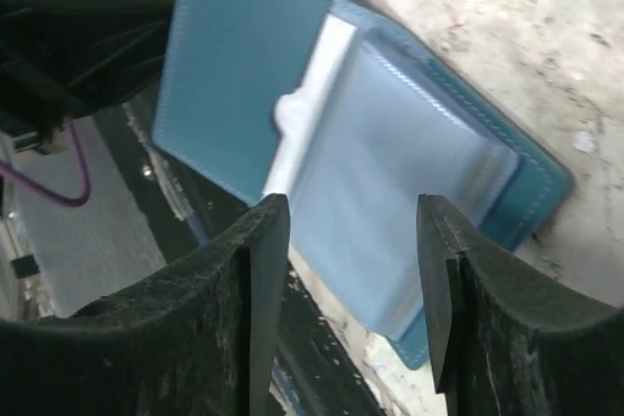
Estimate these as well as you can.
- Check whether the card holder at pixel (x=289, y=61) sits less than 160 mm away from the jaw tips.
- Yep
